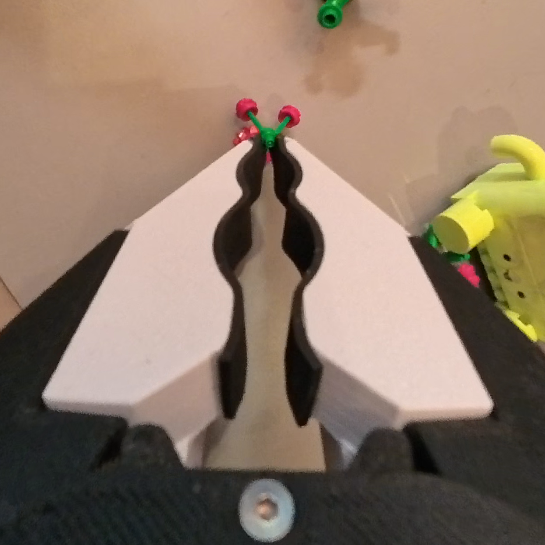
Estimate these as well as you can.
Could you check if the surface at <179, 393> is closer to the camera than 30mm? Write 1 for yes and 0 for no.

0

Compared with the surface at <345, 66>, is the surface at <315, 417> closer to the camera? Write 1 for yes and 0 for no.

1

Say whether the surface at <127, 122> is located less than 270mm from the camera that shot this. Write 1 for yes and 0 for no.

1

